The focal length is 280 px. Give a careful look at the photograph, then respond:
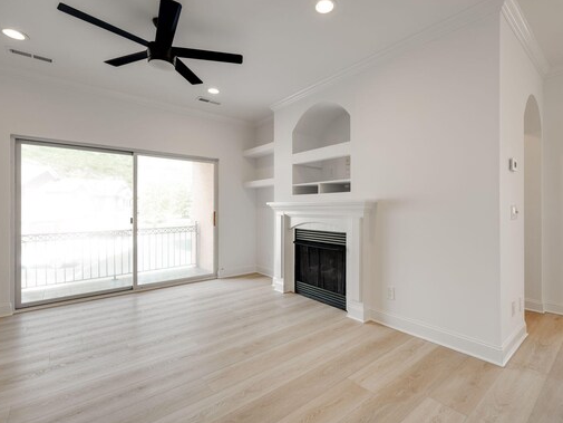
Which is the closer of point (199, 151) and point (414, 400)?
point (414, 400)

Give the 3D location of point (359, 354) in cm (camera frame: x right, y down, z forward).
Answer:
(68, 122, 241)

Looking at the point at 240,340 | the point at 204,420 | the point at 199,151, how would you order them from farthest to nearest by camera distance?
the point at 199,151 → the point at 240,340 → the point at 204,420

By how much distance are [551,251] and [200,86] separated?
16.2 ft

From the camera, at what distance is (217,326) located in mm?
3095

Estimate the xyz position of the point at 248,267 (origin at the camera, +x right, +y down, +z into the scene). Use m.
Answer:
(-0.61, 1.07, 5.57)

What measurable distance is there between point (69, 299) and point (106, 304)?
547mm

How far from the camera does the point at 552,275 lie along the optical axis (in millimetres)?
3088

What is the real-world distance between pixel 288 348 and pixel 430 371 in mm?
1171

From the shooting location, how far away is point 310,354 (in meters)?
2.44

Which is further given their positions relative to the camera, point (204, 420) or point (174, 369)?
point (174, 369)

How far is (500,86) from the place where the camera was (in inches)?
83.5

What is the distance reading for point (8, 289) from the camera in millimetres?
3706

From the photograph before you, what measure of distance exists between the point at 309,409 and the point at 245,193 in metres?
4.17

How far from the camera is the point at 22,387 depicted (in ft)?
7.18

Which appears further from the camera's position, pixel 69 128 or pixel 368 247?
pixel 69 128

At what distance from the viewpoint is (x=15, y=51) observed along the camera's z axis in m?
3.25

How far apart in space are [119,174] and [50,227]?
1.09 m

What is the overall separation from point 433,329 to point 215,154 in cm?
425

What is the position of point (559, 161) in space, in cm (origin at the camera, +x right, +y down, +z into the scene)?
(325, -59, 303)

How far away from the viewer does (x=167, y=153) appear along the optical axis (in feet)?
15.6

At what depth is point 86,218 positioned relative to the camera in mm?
4386

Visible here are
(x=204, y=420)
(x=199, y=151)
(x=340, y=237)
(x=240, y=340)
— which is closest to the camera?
(x=204, y=420)
